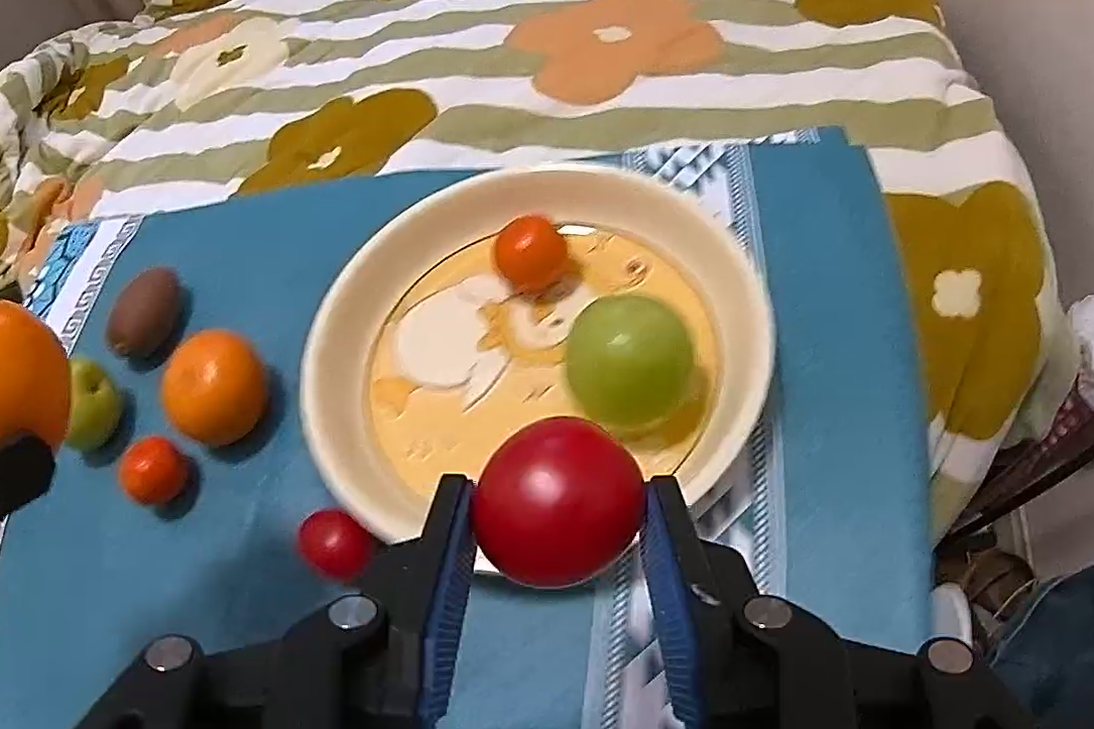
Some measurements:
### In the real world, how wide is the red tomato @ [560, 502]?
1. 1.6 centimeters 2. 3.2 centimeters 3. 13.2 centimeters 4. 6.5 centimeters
2.

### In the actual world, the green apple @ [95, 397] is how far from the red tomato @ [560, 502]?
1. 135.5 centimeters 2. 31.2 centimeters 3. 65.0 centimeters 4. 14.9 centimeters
2.

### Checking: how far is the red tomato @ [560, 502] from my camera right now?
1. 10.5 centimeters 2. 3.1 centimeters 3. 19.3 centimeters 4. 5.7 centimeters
1.

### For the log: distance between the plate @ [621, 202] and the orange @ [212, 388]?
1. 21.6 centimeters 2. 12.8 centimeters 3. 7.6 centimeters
1.

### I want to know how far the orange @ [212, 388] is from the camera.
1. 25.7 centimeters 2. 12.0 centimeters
1.

